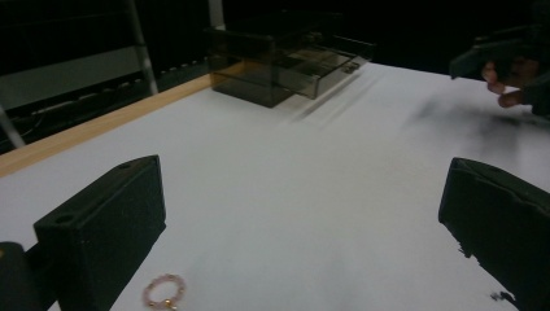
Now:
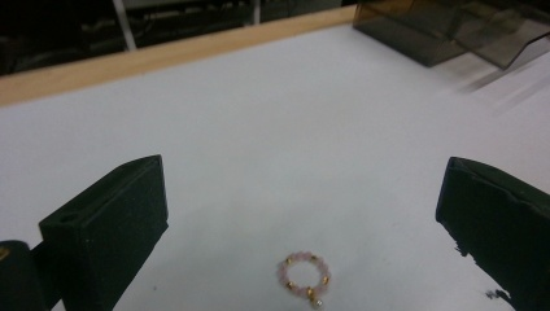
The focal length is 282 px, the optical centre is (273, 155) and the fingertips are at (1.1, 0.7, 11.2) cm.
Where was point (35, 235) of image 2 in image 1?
out of view
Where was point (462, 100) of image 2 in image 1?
[297, 126]
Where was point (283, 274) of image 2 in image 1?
[146, 296]
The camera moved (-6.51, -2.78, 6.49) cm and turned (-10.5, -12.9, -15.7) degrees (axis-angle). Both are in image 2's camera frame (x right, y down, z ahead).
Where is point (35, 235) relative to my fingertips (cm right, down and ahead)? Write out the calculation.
Match in image 1: out of view, so can't triangulate
Estimated depth ≈ 16.5 cm
Right of the camera ≈ -14.1 cm
Down from the camera ≈ 4.8 cm
Offset = (right, down, depth) − fingertips = (-14.1, 4.8, 16.5) − (1.1, 0.7, 11.2) = (-15.2, 4.1, 5.3) cm
Between the fingers? no
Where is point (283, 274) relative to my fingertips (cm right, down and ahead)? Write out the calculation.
Match in image 1: (146, 296)
Lens distortion: small
With the camera's turn undone = (146, 296) rotated by (10.5, 12.9, 15.7) degrees = (199, 203)
Disparity in x = 199 − 283 = -84 px
Pixels from centre = 199 − 273 = -74 px
Depth = (focal length × move right − pixels from centre × move ahead) / disparity = (282 × (-6.51) − (-74) × 6.49) / (-84) = (-1835.82 − (-480.26)) / (-84) = -1355.56 / (-84) = 16.1 cm
Right of the camera = (x − centre x) × depth / focal length = (283 − 273) × 16.1 / 282 = 0.6 cm
Down from the camera = (y − centre y) × depth / focal length = (274 − 155) × 16.1 / 282 = 6.8 cm
Offset = (right, down, depth) − fingertips = (0.6, 6.8, 16.1) − (1.1, 0.7, 11.2) = (-0.5, 6.1, 4.9) cm
Between the fingers? no
